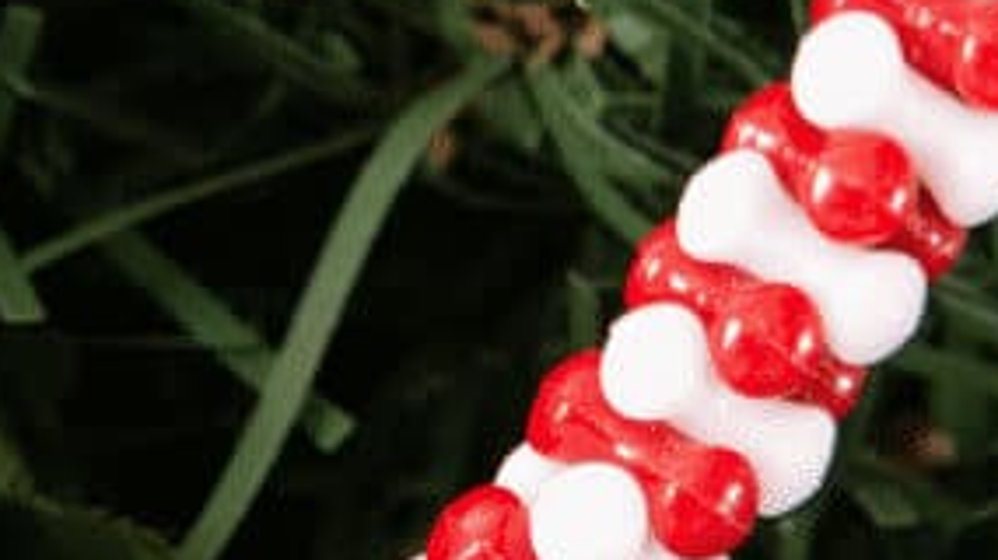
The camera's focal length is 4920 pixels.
Operator: Please tell me the depth of the beaded candy cane ornament as seen from the camera. In centimeters, please. Tell me briefly.
Robot: Around 19.8 centimeters.
Operator: please estimate depth for point [915, 96]
In centimeters, please. Tell me briefly.
Robot: Close to 19.8 centimeters.
Operator: Give me the range from the camera to the white bead @ [800, 257]. In centimeters, please. Tell me briefly.
Robot: That's 19.9 centimeters.
Operator: Please report the distance between the lens and point [663, 302]. In centimeters, please. Tell me briefly.
Robot: Depth: 20.0 centimeters.
Operator: How far is point [134, 222] from me, looking through this camera, in centimeters? Tell me briefly.
Robot: 23.0 centimeters.
Operator: How far away does point [614, 155] sit from the point where this was shot, in centimeters? Tell me briefly.
Robot: The depth is 22.4 centimeters.
Operator: Say how far point [134, 222] is from the white bead @ [800, 257]. In centimeters, please. Tell me briefly.
Robot: 4.3 centimeters or so.
